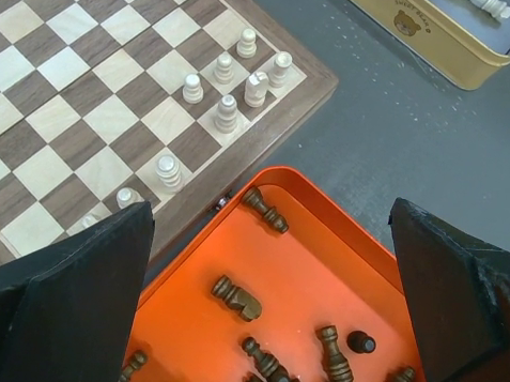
How far ahead of the fingertips, in the direction they point, is the board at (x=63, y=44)? Answer: The board: 20.0 centimeters.
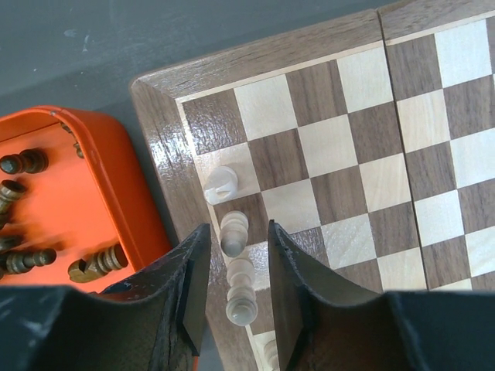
How far ahead of the fingertips, in the direction they point, is the orange tray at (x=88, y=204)? Answer: The orange tray: 4.0 centimeters.
